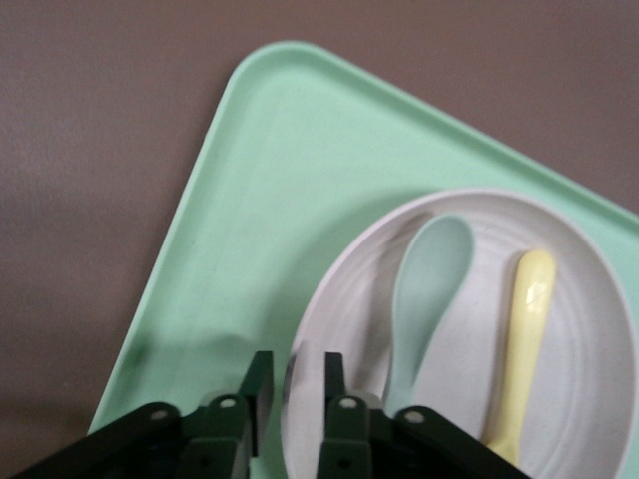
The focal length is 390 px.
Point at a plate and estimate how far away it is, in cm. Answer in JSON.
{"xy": [579, 400], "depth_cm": 21.1}
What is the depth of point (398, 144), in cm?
20.0
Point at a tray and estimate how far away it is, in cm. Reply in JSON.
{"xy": [231, 259], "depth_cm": 17.6}
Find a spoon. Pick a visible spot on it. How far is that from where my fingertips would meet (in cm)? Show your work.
Where the fingertips would meet: at (298, 390), depth ≈ 16.4 cm
Spoon: at (424, 289), depth ≈ 18.1 cm
Ahead = object depth - fingertip depth = 18.1 - 16.4 = 1.7 cm
Right of the fingertips ≈ 5.8 cm
Down from the fingertips ≈ -4.1 cm
Straight-line distance = sqrt(ahead^2 + right^2 + down^2) = sqrt(1.7^2 + 5.8^2 + (-4.1)^2) = 7.3 cm
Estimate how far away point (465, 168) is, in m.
0.212
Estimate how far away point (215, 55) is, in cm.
17.8
